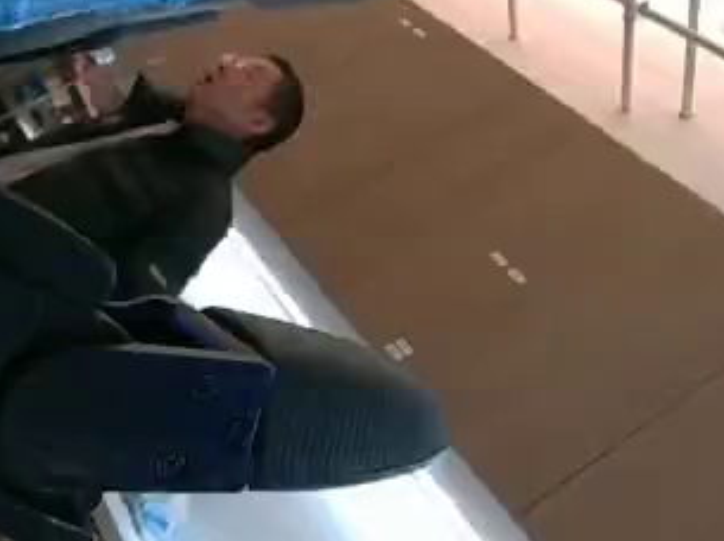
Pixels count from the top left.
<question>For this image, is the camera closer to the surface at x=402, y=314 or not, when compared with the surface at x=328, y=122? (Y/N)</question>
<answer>Y.</answer>
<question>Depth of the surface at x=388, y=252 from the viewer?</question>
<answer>About 234 cm.</answer>
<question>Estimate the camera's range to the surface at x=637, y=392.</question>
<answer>About 195 cm.</answer>
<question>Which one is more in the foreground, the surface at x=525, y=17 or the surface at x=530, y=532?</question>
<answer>The surface at x=530, y=532.</answer>
